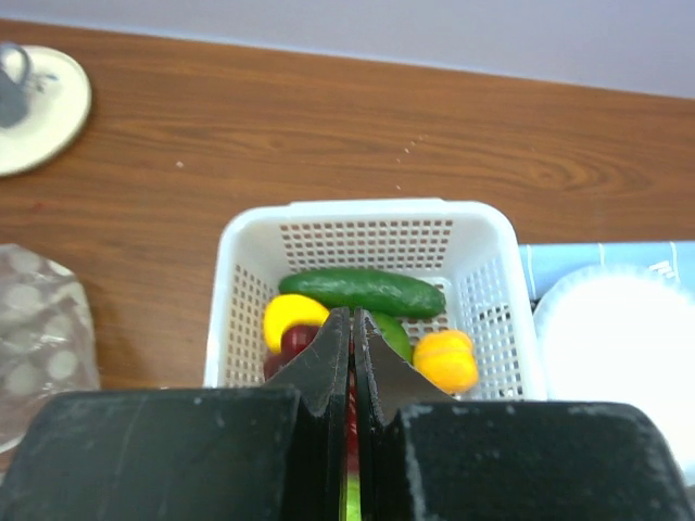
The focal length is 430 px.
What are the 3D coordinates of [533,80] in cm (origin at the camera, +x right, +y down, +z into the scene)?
(24.4, -25.7, 58.2)

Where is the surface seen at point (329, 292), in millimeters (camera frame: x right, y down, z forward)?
(-27, 25, 431)

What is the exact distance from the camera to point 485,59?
1.859 ft

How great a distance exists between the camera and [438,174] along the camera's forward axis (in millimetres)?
529

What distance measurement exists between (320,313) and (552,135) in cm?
38.9

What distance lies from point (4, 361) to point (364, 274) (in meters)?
0.351

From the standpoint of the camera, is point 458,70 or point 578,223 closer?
point 578,223

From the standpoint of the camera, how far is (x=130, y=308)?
46.7 centimetres

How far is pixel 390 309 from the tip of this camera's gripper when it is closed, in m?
0.286

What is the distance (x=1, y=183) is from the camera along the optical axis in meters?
0.524

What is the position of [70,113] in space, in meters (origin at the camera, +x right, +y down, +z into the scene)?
(-0.371, -0.200, 0.547)

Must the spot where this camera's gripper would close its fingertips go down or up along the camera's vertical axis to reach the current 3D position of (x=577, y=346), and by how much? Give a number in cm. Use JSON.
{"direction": "down", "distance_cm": 6.3}

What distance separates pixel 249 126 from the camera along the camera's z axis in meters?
0.554

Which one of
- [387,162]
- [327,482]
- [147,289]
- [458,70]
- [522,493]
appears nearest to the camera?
[522,493]

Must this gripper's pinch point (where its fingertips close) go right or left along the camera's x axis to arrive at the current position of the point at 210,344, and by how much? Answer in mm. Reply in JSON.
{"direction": "left", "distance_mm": 117}

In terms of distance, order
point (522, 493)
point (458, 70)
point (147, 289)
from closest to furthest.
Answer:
point (522, 493), point (147, 289), point (458, 70)

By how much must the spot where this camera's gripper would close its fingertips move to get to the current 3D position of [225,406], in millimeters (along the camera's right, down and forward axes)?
(-9, -7, -116)

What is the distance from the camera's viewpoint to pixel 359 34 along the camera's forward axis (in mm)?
561

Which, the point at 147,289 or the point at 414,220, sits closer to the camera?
the point at 414,220

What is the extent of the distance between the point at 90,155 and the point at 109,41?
0.643 ft

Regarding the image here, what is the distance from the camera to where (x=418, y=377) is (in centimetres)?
8.8

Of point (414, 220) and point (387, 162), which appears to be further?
point (387, 162)

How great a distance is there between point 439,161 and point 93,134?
448mm

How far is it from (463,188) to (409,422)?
51.6cm

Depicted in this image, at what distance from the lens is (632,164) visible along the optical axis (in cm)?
53.5

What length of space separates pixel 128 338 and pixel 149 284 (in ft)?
0.202

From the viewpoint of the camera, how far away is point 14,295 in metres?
0.405
